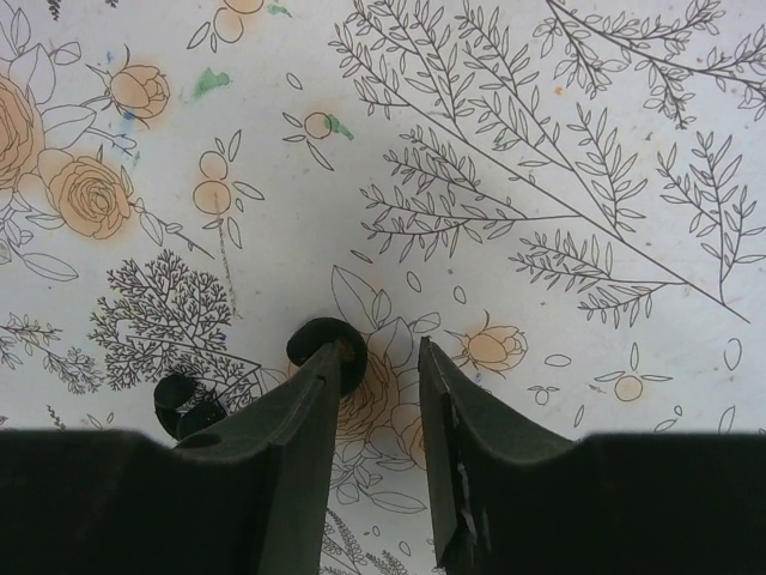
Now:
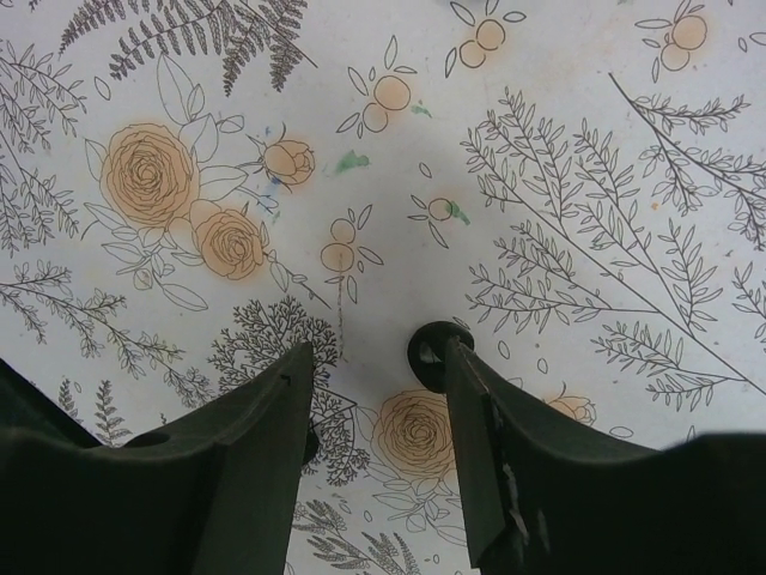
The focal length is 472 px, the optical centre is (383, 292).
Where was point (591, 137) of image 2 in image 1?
[476, 16]
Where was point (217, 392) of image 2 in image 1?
[107, 373]
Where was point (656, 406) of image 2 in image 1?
[592, 326]
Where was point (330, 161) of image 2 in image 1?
[186, 84]
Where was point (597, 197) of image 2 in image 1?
[493, 87]
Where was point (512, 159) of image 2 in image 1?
[390, 55]
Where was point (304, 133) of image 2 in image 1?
[151, 54]
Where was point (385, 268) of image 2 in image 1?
[267, 203]
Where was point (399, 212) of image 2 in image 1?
[272, 135]
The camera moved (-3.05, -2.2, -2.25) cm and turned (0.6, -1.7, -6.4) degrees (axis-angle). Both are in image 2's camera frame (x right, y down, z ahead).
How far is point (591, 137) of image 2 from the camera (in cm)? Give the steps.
Match in image 1: (476, 16)
Lens distortion: small
Corrected for the turn = (476, 16) rotated by (-0.6, 1.7, 6.4) degrees = (520, 33)
Parallax in y = 33 - 137 = -104 px
Pixels from centre = 33 - 292 = -259 px
Depth = (focal length * move down - pixels from centre * move ahead) / parallax = (472 * (-2.2) - (-259) * (-2.25)) / (-104) = (-1038.4 - 582.75) / (-104) = -1621.15 / (-104) = 15.6 cm
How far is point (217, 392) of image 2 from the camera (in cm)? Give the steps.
Match in image 1: (107, 373)
Lens distortion: small
Corrected for the turn = (107, 373) rotated by (-0.6, 1.7, 6.4) degrees = (118, 347)
Parallax in x = 118 - 217 = -99 px
Pixels from centre = 118 - 383 = -265 px
Depth = (focal length * move right - pixels from centre * move ahead) / parallax = (472 * (-3.05) - (-265) * (-2.25)) / (-99) = (-1439.6 - 596.25) / (-99) = -2035.85 / (-99) = 20.6 cm
